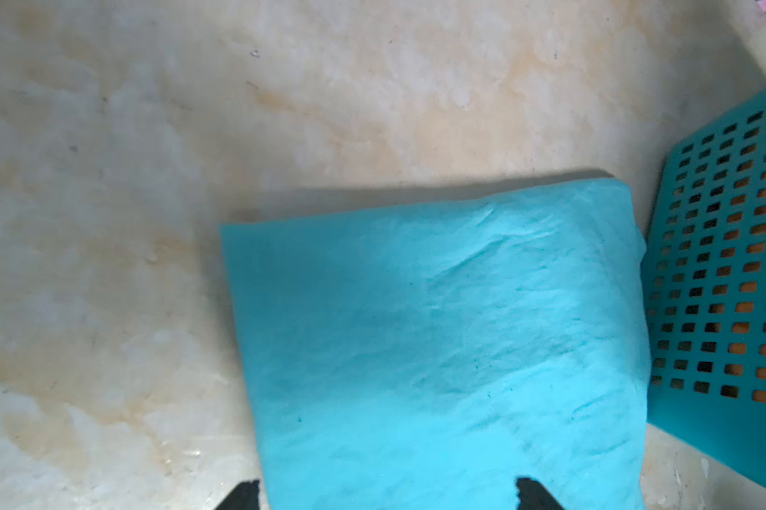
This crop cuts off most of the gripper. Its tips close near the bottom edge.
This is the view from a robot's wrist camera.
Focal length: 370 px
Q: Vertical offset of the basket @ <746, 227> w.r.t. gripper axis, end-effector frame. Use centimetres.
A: up 2.3 cm
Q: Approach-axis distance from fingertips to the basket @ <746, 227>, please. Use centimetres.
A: about 13.5 cm
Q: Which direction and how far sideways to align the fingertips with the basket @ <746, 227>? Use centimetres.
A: right 19.3 cm
